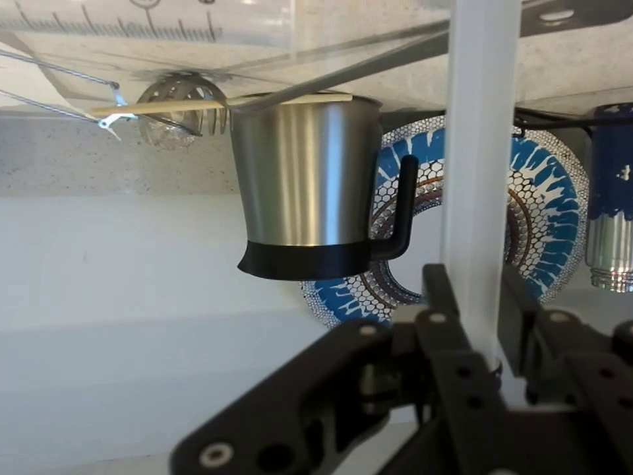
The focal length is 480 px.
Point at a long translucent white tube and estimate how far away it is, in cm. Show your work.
Location: (483, 132)
Edge pixels: (443, 182), (507, 185)
Apparent size = sqrt((507 - 443)^2 + (185 - 182)^2) = 64 px
Physical size ≈ 2.1 cm
Distance from the camera = focal length * physical size / apparent size = 480 * 2.1 / 64 = 15.8 cm
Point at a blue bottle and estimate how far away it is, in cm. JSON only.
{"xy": [628, 172], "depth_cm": 50.0}
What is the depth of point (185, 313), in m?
0.689
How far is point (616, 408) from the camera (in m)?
0.086
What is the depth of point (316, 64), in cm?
32.6
